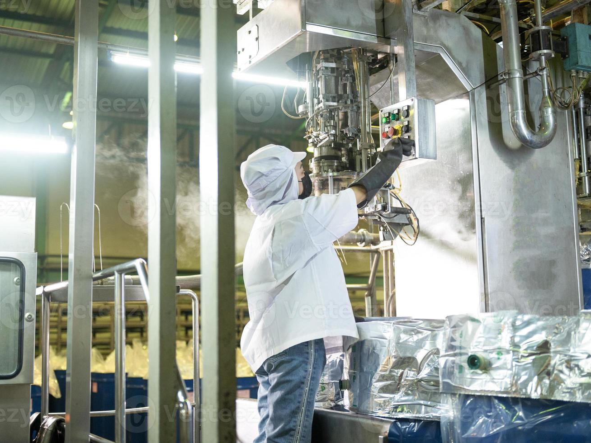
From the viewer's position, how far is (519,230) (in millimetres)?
3093

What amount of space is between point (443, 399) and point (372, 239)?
229cm

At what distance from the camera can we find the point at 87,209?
8.25 ft

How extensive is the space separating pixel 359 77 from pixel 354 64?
0.07 meters

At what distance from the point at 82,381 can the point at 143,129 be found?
9.40m

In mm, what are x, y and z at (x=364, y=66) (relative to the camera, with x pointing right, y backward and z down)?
(339, -2994, -764)

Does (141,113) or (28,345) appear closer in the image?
(28,345)

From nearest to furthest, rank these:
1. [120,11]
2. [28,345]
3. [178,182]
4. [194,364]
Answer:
[28,345], [194,364], [120,11], [178,182]

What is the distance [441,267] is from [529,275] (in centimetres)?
43

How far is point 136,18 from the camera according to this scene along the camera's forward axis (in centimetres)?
836

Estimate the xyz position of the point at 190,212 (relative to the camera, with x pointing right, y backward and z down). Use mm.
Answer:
(-1958, -11291, -173)

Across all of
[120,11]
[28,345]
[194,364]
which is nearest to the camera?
[28,345]

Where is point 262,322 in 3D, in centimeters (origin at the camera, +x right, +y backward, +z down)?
(-13, -239, 40)

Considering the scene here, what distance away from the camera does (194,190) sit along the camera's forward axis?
1138 centimetres

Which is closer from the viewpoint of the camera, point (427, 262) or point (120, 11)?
point (427, 262)

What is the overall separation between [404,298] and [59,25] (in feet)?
22.9

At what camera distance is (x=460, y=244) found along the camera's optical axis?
3082mm

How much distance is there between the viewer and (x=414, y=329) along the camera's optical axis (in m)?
2.17

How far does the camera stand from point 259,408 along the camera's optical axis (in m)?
2.44

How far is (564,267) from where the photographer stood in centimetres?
322

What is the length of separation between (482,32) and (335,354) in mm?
1902

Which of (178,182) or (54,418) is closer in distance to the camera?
(54,418)

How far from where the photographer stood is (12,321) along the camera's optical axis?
2734 mm
